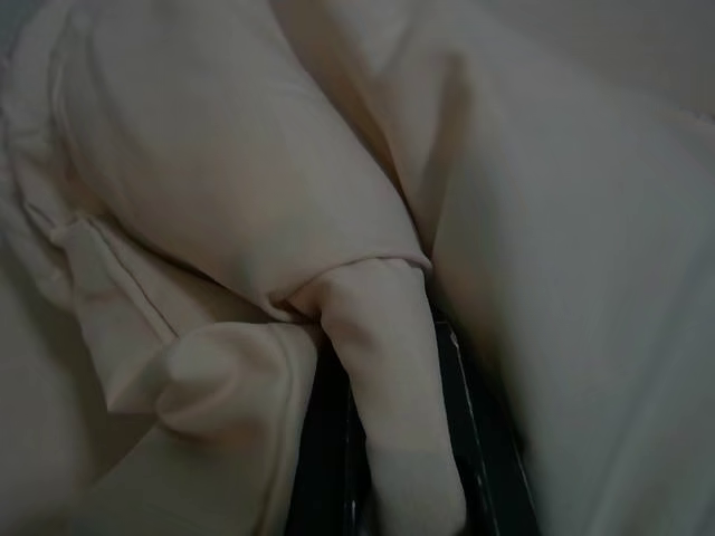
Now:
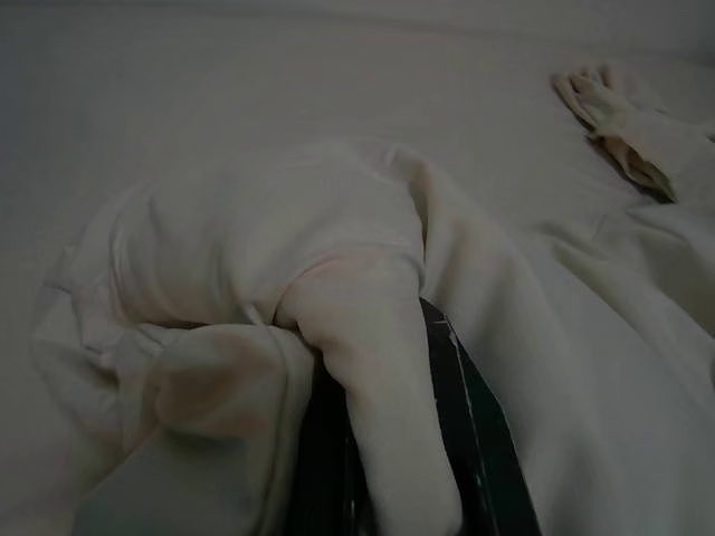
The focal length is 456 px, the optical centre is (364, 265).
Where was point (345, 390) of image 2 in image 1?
on the gripper
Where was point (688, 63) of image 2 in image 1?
out of view
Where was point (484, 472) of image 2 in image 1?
on the gripper
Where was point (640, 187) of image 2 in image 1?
out of view
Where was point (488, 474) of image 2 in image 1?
on the gripper
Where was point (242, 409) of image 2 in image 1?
on the gripper
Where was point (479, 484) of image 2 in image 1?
on the gripper
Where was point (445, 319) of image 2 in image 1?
on the gripper
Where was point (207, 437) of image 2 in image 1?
on the gripper
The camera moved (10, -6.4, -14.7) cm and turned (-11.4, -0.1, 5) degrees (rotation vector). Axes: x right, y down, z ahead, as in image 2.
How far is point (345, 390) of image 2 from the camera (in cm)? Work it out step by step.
Same point in image 1: it moves with the camera, so can't triangulate
Depth by eye: about 6.7 cm
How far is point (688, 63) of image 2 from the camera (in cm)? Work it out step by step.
Same point in image 1: out of view, so can't triangulate
Depth by eye: about 102.0 cm
